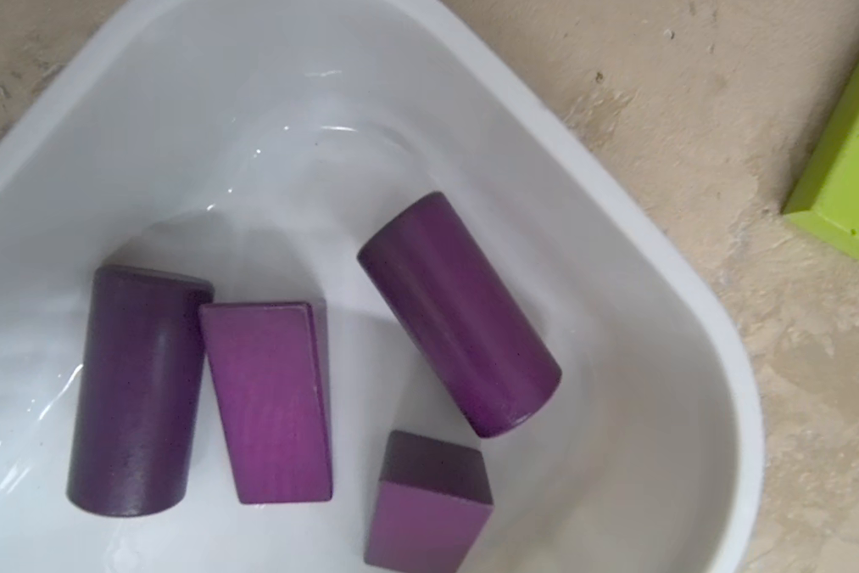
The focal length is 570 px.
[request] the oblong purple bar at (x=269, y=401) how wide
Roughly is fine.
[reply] 3 centimetres
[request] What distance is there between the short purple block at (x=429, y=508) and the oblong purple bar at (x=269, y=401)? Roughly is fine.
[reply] 5 centimetres
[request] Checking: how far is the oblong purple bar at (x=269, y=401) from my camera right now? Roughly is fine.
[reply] 16 centimetres
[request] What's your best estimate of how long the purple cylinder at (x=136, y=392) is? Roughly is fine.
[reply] 6 centimetres
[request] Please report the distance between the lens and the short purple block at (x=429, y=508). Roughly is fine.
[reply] 15 centimetres
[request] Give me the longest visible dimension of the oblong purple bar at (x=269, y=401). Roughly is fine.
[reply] 6 centimetres
